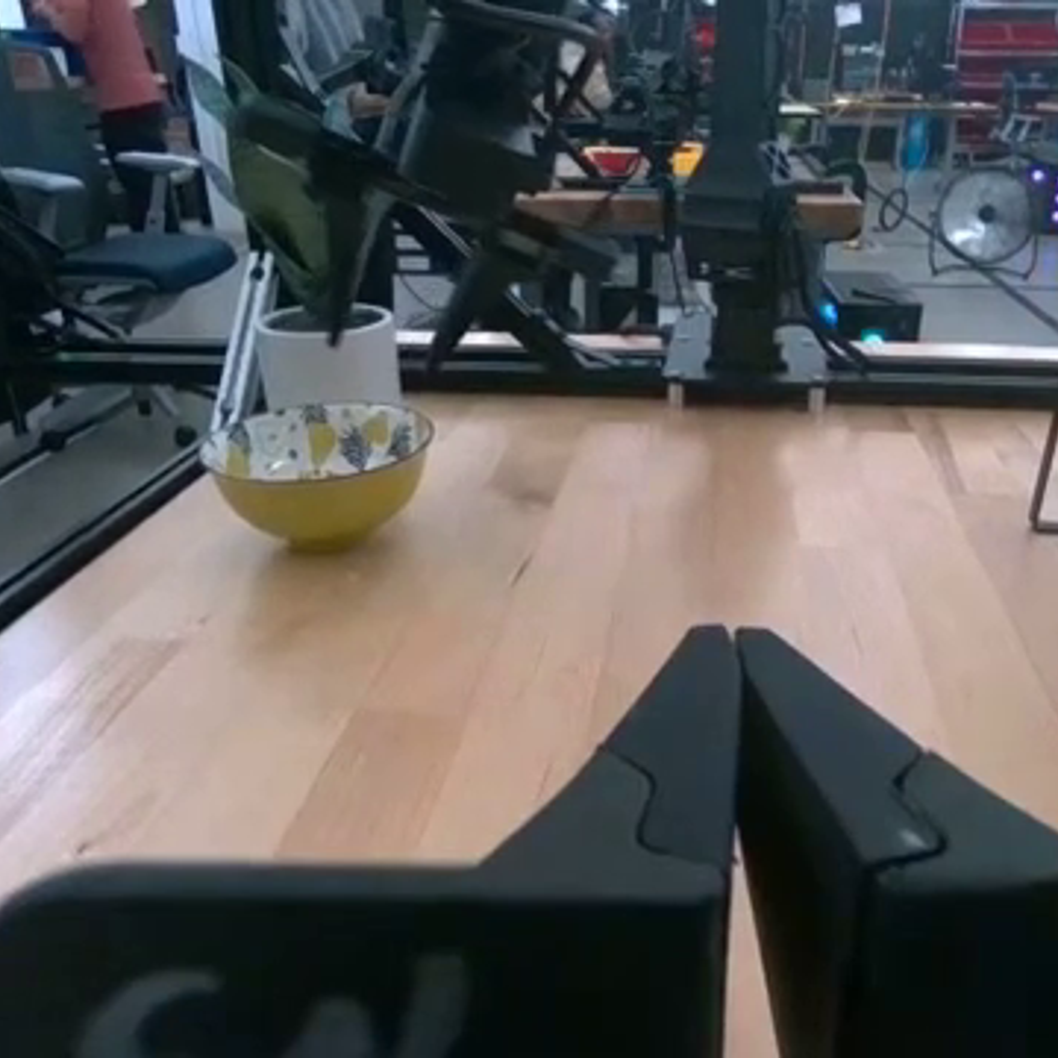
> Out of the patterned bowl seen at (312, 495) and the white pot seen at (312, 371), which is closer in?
Between the patterned bowl seen at (312, 495) and the white pot seen at (312, 371), the one more in the foreground is the patterned bowl.
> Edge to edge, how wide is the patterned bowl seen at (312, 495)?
Edge to edge, the patterned bowl seen at (312, 495) spans 0.105m.
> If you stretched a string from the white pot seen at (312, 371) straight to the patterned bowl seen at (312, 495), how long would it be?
Straight-line distance, the white pot seen at (312, 371) to the patterned bowl seen at (312, 495): 0.185m.
